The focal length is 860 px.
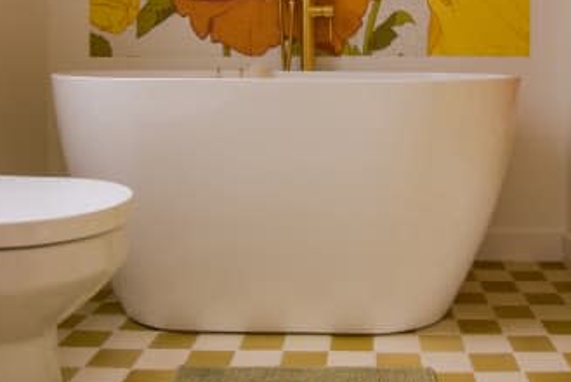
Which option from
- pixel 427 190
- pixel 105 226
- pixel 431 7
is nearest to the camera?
pixel 105 226

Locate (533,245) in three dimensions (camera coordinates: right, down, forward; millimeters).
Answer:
(784, 169, 2739)

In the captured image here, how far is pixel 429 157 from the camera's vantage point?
192 cm

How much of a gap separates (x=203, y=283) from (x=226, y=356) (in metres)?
0.20

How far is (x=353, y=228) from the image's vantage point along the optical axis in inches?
77.5

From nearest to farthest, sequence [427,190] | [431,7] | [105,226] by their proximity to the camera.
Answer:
[105,226] → [427,190] → [431,7]

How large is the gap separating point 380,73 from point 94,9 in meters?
0.93

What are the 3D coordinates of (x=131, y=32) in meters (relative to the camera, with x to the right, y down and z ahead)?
(-0.49, -0.51, 2.71)

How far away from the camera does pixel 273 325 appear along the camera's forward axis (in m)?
2.07

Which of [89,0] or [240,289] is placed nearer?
[240,289]

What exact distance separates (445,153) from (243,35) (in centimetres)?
98

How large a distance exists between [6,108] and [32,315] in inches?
53.1

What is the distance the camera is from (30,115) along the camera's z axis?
268 centimetres

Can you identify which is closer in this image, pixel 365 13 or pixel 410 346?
pixel 410 346

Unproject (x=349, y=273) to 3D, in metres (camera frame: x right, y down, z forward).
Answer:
(0.15, 0.19, 2.01)

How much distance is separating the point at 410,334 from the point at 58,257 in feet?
3.51

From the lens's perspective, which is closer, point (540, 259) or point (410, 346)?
point (410, 346)

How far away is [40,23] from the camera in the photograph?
2.69 meters

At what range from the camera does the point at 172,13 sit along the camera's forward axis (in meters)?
2.69

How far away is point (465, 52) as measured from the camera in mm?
2654

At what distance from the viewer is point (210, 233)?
200 cm

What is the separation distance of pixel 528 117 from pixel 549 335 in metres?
0.86

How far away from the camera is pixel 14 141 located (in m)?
2.56
